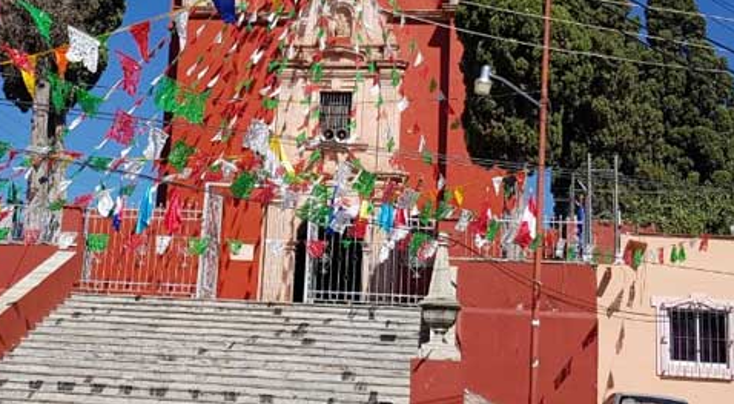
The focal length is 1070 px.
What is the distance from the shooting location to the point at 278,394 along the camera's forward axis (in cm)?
1755

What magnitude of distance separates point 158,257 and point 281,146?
4277 millimetres

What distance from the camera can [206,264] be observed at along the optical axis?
2407 centimetres

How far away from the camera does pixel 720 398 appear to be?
859 inches

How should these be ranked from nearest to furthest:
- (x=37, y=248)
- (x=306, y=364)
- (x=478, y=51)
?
(x=306, y=364)
(x=37, y=248)
(x=478, y=51)

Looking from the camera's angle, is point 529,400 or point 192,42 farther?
point 192,42

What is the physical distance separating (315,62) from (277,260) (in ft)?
16.8

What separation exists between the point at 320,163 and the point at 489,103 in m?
4.21

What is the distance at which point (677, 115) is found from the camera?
136 ft

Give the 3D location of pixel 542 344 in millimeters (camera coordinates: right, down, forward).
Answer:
(3331, 2706, 21164)

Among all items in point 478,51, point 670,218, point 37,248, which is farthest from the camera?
point 670,218

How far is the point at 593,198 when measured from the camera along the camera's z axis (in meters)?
23.8

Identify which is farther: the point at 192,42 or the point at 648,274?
the point at 192,42

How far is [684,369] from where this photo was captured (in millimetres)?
21768

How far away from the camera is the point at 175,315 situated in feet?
69.3

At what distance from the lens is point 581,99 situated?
1041 inches

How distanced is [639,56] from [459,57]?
12.0 m

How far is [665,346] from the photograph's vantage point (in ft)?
71.5

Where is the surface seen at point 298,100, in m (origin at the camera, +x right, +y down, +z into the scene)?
(-1.71, -2.54, 26.72)

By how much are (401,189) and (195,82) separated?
6111mm

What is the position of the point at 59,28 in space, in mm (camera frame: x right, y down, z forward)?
(-7277, -4095, 24653)

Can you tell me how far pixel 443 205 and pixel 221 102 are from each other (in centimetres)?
638
